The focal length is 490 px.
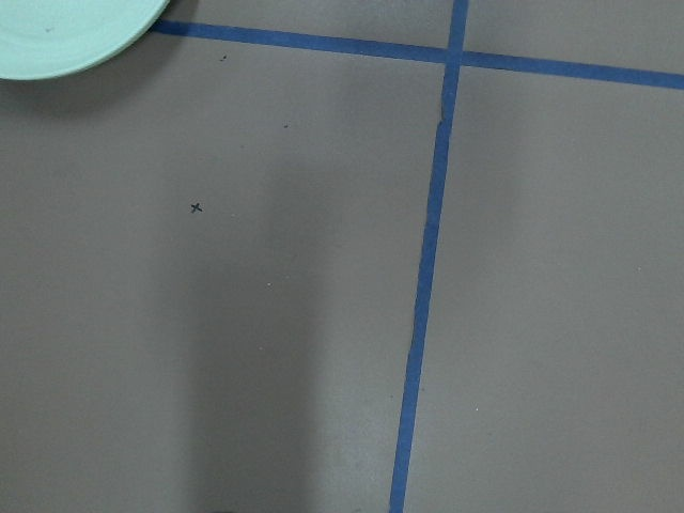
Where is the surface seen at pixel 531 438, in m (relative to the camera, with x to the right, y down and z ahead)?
(0.131, 0.128, 0.345)

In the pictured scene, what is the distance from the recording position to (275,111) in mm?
348

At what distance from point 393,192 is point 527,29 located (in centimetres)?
14.5

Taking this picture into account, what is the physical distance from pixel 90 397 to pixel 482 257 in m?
0.297

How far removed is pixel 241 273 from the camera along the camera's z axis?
351 mm

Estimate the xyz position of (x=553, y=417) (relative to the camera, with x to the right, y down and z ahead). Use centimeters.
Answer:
(14.6, 11.3, 34.4)

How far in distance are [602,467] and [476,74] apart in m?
0.287

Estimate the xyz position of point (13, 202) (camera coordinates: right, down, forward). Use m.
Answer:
(-0.238, -0.038, 0.356)

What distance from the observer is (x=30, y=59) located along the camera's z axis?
0.337 metres

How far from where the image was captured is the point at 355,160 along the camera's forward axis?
0.347 metres

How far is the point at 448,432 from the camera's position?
13.66 inches

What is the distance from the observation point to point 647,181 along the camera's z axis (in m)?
0.339

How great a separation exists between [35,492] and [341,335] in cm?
25.2

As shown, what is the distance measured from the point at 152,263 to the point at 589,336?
31.1 cm

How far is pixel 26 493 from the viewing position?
1.177 ft

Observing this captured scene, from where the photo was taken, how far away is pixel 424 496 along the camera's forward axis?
13.70 inches

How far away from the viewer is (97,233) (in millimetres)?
354

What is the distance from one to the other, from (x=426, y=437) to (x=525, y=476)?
7.3 cm
